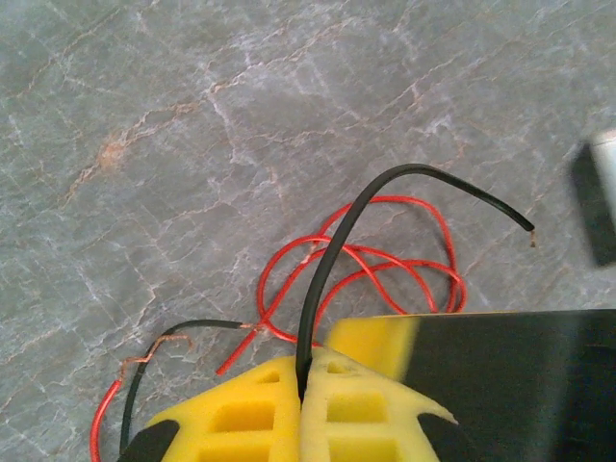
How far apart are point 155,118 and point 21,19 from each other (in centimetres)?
7.9

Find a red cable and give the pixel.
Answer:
(385,265)

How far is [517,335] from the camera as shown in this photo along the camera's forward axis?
8.5 cm

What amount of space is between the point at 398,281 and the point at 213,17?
7.60 inches

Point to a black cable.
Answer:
(327,261)

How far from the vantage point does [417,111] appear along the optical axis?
0.258 m

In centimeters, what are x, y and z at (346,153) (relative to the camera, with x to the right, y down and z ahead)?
(2.6, -4.8, 23.4)

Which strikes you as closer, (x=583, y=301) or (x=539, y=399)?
(x=539, y=399)

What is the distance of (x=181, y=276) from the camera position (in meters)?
0.191

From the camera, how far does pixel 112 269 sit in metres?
0.182

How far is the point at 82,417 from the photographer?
0.547ft

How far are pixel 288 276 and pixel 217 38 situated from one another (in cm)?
14.5

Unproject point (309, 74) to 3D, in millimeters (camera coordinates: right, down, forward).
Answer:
(4, -99, 237)

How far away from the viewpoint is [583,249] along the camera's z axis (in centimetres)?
28.3

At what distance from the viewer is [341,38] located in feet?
0.820

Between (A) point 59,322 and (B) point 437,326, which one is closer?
(B) point 437,326

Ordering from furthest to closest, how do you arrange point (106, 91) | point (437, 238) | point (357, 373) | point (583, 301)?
point (583, 301) → point (437, 238) → point (106, 91) → point (357, 373)

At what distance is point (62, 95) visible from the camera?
189 millimetres

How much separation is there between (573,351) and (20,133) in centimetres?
23.0
